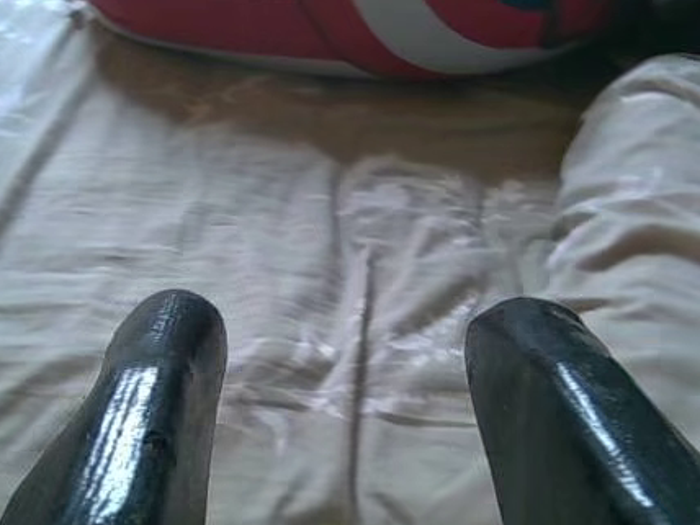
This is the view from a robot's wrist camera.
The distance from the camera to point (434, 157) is 25 inches.
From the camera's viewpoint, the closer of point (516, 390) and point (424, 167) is point (516, 390).
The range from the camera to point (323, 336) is 18 inches.
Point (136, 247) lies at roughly 20 inches from the camera.
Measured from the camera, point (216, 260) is 20 inches away.
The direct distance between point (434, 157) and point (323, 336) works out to 10 inches.
